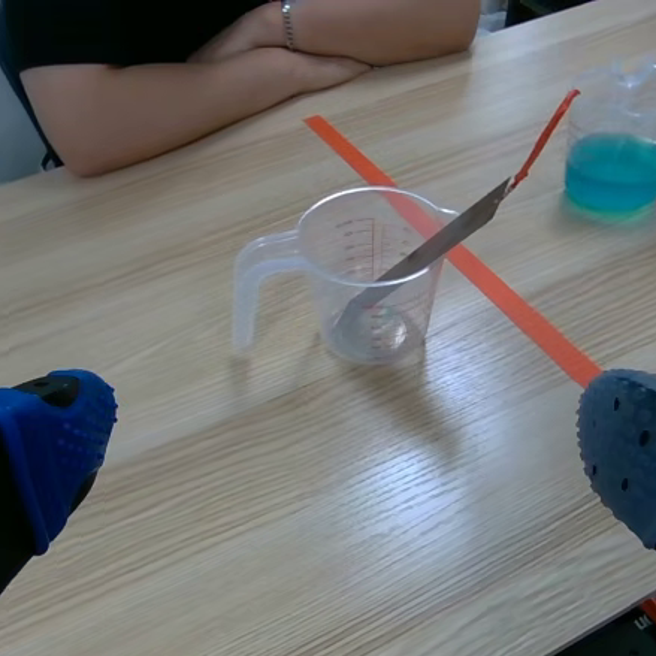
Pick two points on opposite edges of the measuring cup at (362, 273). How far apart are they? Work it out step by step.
True span ≈ 12.0 cm
Opposite edges: (236, 260), (437, 282)
Apparent span = √((437 − 236)² + (282 − 260)²) = 202 px
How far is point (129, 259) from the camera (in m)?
0.497
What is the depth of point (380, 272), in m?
0.406
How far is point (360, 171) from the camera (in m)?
0.542
